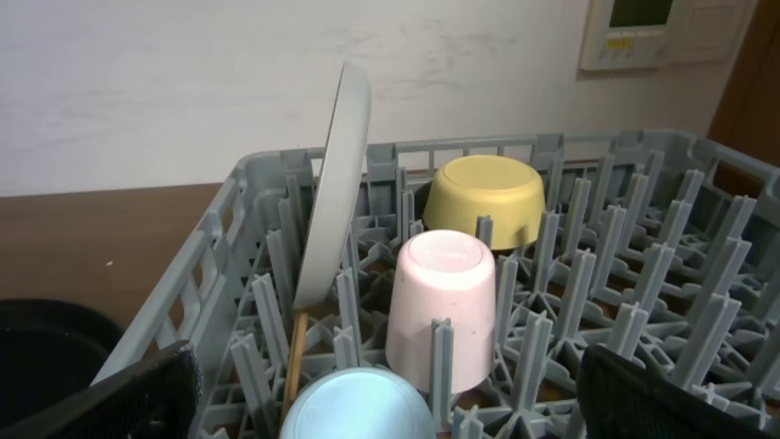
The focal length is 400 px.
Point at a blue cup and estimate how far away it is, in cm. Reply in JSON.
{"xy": [360, 409], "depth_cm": 15.7}
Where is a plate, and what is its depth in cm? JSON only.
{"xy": [336, 183], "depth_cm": 22.9}
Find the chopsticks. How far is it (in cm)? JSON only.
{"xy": [294, 354], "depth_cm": 28.8}
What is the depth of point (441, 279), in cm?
22.7
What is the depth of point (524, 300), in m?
0.330
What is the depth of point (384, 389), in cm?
16.4
